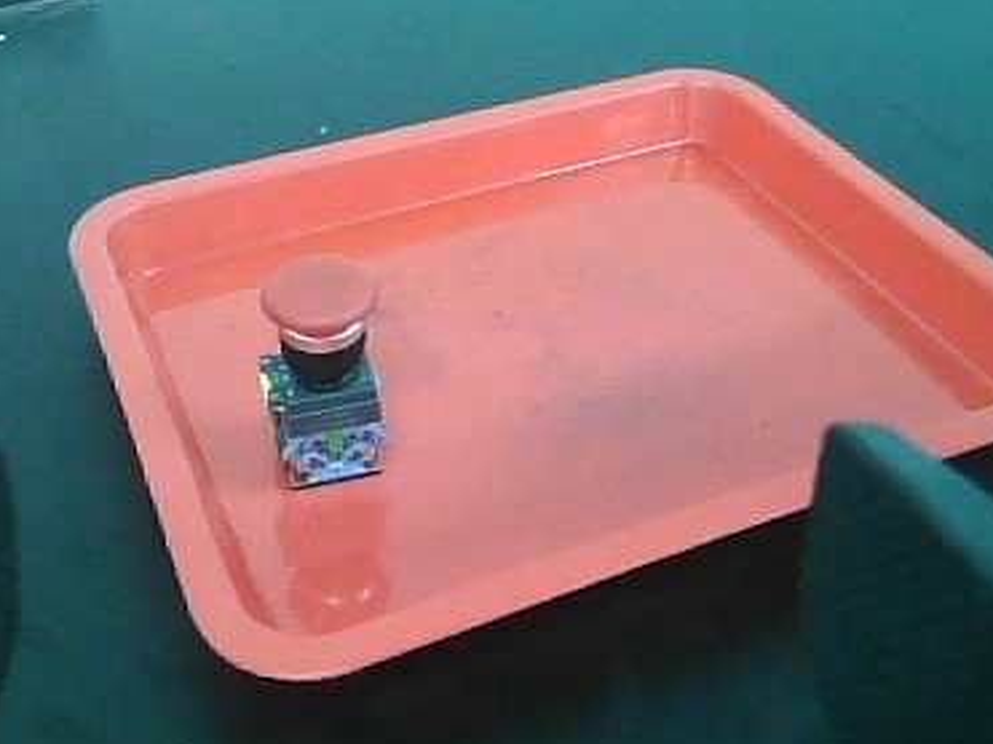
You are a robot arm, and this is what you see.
**Question:** How far away along the pointing direction is the shallow red plastic tray from the gripper fingertips? No need to be exact.
**Answer:** 403 mm.

**Question:** In the left-right direction, how far is the shallow red plastic tray from the fingers? No need to be exact.
**Answer:** Right: 98 mm.

